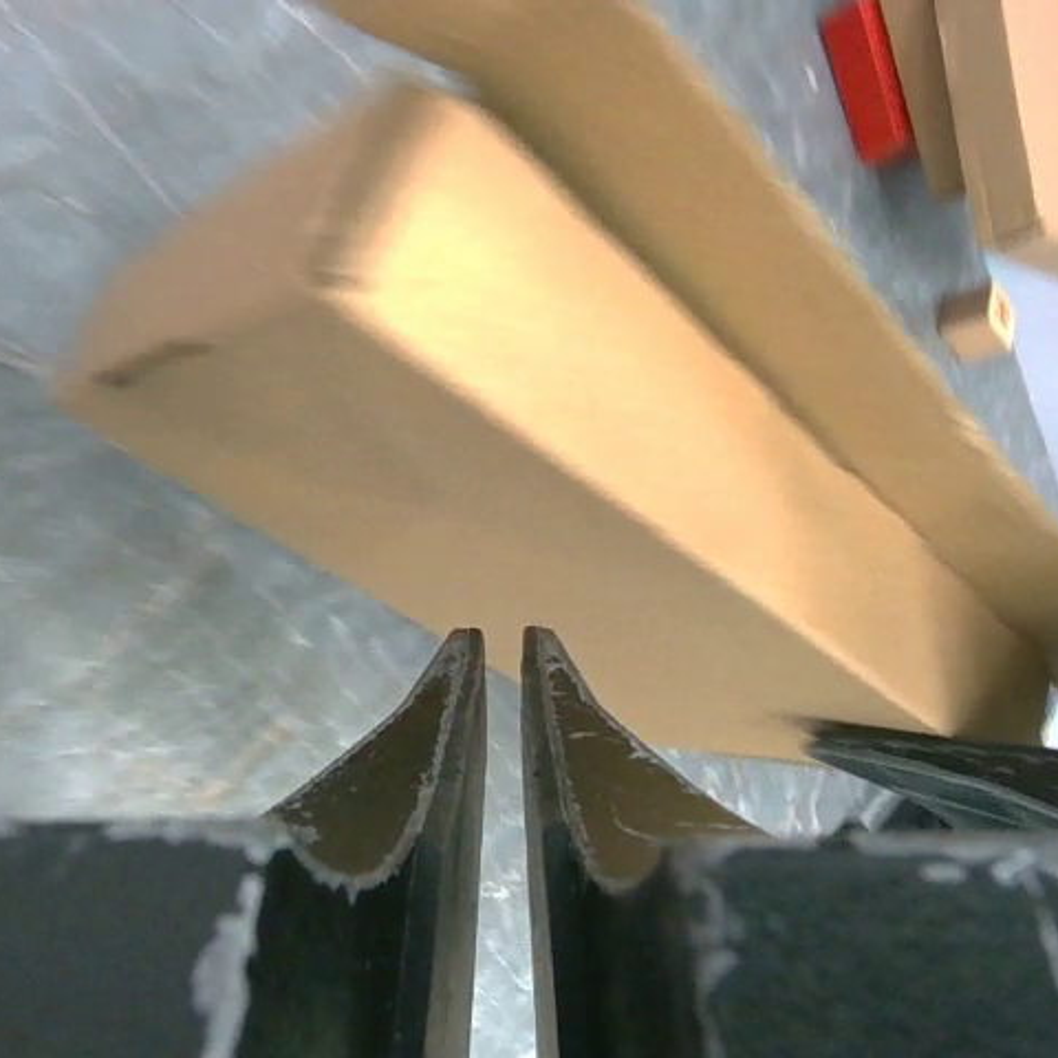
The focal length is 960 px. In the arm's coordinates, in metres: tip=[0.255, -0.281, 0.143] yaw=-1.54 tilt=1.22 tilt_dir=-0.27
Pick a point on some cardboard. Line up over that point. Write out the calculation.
Cardboard: at (391, 353)
Spot straight below the gripper: (190, 697)
Gap right in the picture ≈ -0.037 m (measured in the arm's xy plane; from this camera angle, the point appears right of the landing spot)
Gap up in the picture ≈ 0.030 m
Picture right, in the arm's axes = (cos(yaw), sin(yaw)) = (cos(-1.54), sin(-1.54)) = (0.031, -1.000)
Picture up, in the arm's axes = (-sin(yaw), cos(yaw)) = (1.000, 0.031)
Move = gap right × picture right + gap up × picture up = -0.037 × (0.031, -1.000) + 0.030 × (1.000, 0.031) = (0.029, 0.038) m
Goal = tip + move = (0.255, -0.281) + (0.029, 0.038) = (0.284, -0.243) m
Distance to move = √(0.029² + 0.038²) = 0.048 m
Lined up already (within 0.02 m)? 0.048 ≥ 0.02, so no
